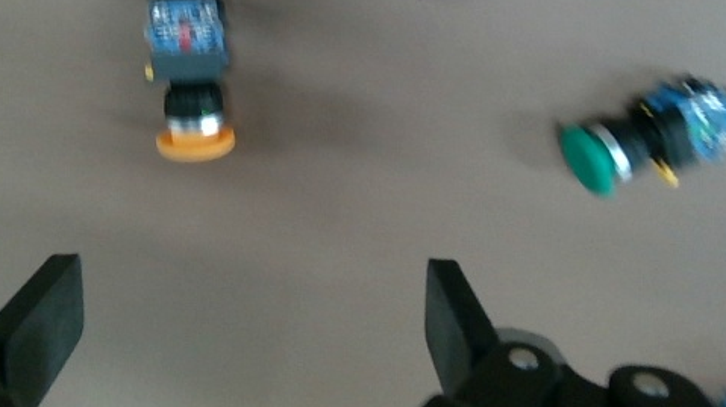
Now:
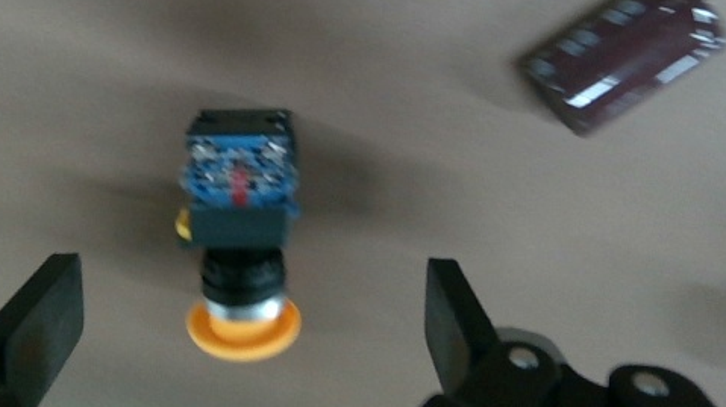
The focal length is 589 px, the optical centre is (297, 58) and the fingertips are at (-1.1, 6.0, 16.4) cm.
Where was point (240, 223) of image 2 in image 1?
[187, 64]
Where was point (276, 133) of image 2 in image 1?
out of view
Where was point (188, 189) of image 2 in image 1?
[150, 42]
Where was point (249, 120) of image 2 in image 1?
out of view
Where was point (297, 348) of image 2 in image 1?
[239, 167]
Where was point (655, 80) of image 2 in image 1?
out of view
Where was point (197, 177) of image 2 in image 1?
[156, 32]
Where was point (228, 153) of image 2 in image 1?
[175, 13]
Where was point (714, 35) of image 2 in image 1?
out of view
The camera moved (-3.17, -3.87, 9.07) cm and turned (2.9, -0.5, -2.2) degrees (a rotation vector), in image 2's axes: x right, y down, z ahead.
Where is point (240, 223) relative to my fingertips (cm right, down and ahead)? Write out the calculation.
Same point in image 1: (187, 64)
Lens distortion: small
Without the rotation = (187, 64) rotated by (-2.9, 0.5, 2.2) degrees = (191, 90)
Disparity in y = 90 − 223 = -133 px
Pixels from centre = 90 − 58 = 32 px
Depth = (focal length × move down − pixels from centre × move ahead) / disparity = (589 × (-3.87) − 32 × 9.07) / (-133) = (-2279.43 − 290.24) / (-133) = -2569.67 / (-133) = 19.3 cm
Right of the camera = (x − centre x) × depth / focal length = (240 − 297) × 19.3 / 589 = -1.9 cm
Down from the camera = (y − centre y) × depth / focal length = (223 − 58) × 19.3 / 589 = 5.4 cm
Offset = (right, down, depth) − fingertips = (-1.9, 5.4, 19.3) − (-1.1, 6.0, 16.4) = (-0.8, -0.6, 2.9) cm
Would closing now pinch that exact spot? no
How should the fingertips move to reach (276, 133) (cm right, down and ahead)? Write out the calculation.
Same point in image 1: out of view, so can't triangulate
Estimated depth ≈ 18.6 cm
Right of the camera = (x − centre x) × depth / focal length = (276 − 297) × 18.6 / 589 = -0.7 cm
Down from the camera = (y − centre y) × depth / focal length = (133 − 58) × 18.6 / 589 = 2.4 cm
Offset = (right, down, depth) − fingertips = (-0.7, 2.4, 18.6) − (-1.1, 6.0, 16.4) = (0.4, -3.6, 2.2) cm
Would closing now pinch that exact spot? no
